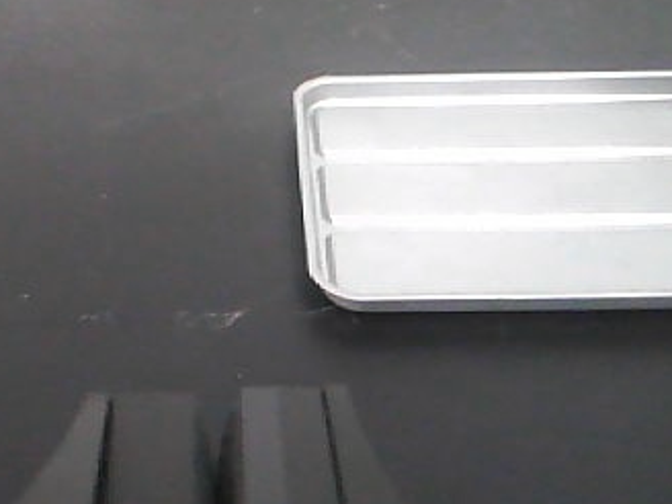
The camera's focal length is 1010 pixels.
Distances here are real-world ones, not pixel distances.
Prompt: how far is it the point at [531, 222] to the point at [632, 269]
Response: 0.038 metres

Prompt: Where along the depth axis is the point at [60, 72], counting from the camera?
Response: 0.460 metres

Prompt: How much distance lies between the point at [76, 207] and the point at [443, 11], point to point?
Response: 0.232 metres

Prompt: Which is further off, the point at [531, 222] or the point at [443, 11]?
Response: the point at [443, 11]

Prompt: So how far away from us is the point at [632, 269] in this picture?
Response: 0.361 metres

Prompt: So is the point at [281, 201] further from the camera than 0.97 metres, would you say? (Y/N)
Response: N

